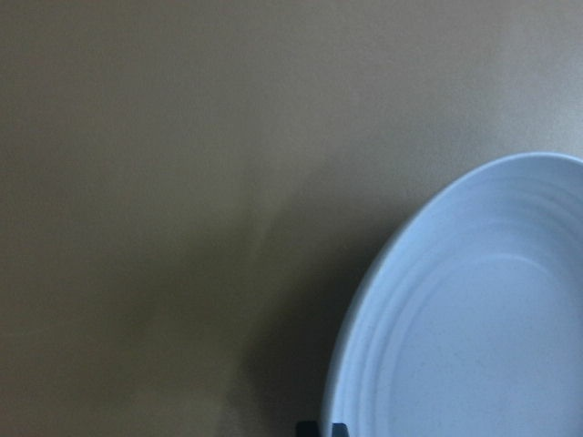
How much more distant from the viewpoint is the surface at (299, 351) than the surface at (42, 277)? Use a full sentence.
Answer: With the surface at (42, 277) set to zero depth, the surface at (299, 351) sits at 3.2 centimeters.
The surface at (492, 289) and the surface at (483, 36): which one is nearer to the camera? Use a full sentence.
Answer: Of the two, the surface at (492, 289) and the surface at (483, 36), the one nearest the camera is the surface at (492, 289).
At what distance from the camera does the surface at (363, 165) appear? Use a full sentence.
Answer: In camera coordinates, the surface at (363, 165) has a depth of 19.8 centimeters.
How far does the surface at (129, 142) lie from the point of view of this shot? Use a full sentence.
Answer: Looking through the camera, the surface at (129, 142) is about 16.2 centimeters away.
